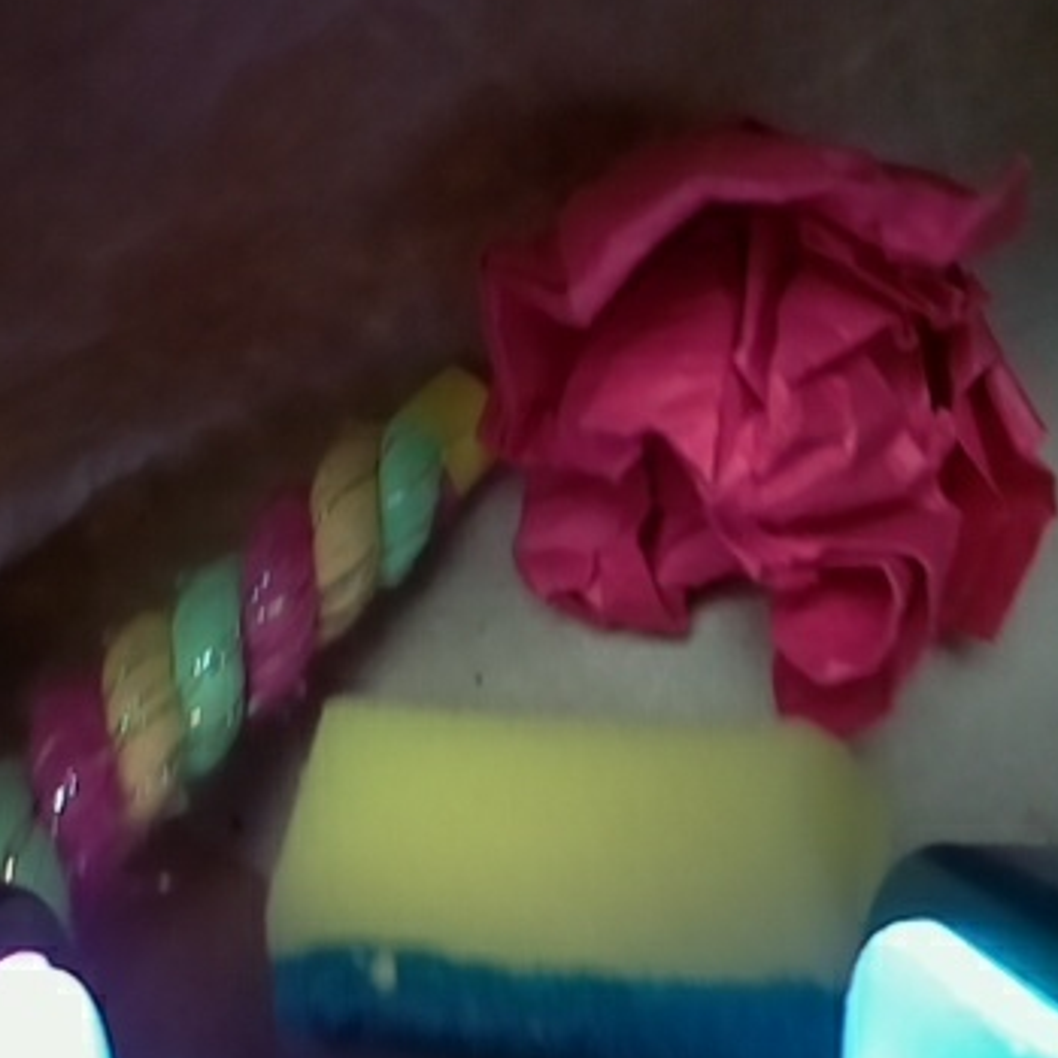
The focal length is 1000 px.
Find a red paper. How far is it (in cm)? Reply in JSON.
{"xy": [750, 371], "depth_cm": 8.3}
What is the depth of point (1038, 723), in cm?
11.2
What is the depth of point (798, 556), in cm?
8.9
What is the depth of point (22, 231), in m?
0.09
